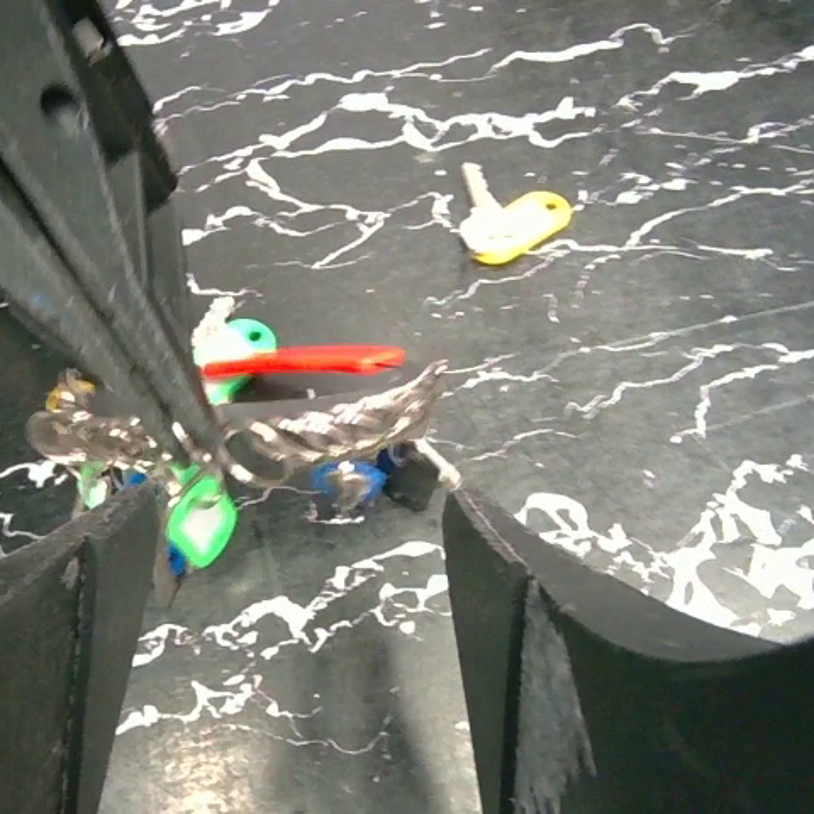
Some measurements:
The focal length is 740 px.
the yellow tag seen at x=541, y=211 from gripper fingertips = 0.216 meters
